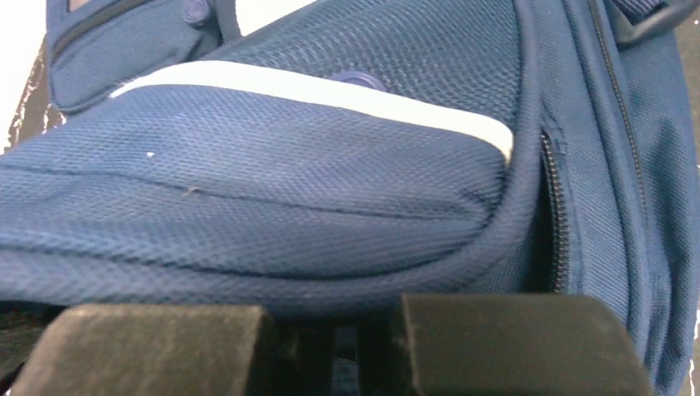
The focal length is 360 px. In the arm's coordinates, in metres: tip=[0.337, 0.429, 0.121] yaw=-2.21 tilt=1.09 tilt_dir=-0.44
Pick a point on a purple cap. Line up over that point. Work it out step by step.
Purple cap: pixel (361, 78)
Spot straight below the gripper: (331, 243)
Error right in the image ≈ 0.037 m
Error up in the image ≈ 0.031 m
Image right, in the arm's axes = (cos(yaw), sin(yaw)) = (cos(-2.21), sin(-2.21)) = (-0.597, -0.803)
Image up, in the arm's axes = (-sin(yaw), cos(yaw)) = (0.803, -0.597)
Move = error right × image right + error up × image up = 0.037 × (-0.597, -0.803) + 0.031 × (0.803, -0.597) = (0.003, -0.048) m
New position = tip + move = (0.337, 0.429) + (0.003, -0.048) = (0.340, 0.381) m
Length of the move = √(0.003² + (-0.048)²) = 0.048 m
Lined up before the move (within 0.02 m)? 0.048 ≥ 0.02, so no
